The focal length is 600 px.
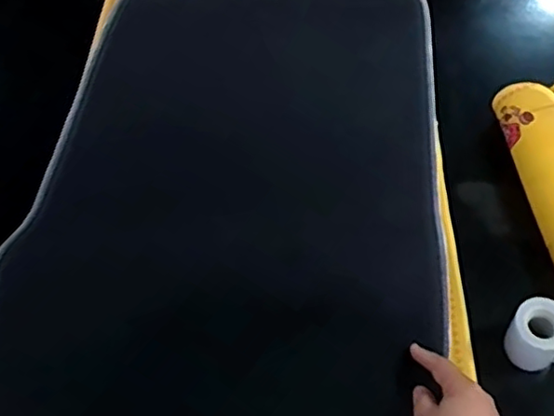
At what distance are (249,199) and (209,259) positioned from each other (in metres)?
0.081

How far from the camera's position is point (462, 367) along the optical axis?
0.611 metres

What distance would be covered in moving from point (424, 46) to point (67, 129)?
51.3cm

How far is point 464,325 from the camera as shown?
2.060ft

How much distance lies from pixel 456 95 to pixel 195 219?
0.402 metres

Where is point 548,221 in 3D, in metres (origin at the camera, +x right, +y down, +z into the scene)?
(0.314, 0.016, 0.654)

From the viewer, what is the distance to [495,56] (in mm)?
853

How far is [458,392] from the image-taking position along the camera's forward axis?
0.526m

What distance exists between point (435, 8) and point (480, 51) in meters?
0.120

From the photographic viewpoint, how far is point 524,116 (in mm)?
718

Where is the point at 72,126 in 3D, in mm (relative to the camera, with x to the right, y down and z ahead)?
(-267, -109, 841)

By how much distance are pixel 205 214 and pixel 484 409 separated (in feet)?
1.168

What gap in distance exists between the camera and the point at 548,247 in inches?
25.42

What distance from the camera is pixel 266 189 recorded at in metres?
0.698

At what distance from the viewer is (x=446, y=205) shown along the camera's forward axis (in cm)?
71.1

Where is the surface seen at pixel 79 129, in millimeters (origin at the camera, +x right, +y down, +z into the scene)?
(-254, -104, 830)

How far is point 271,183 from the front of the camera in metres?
0.704
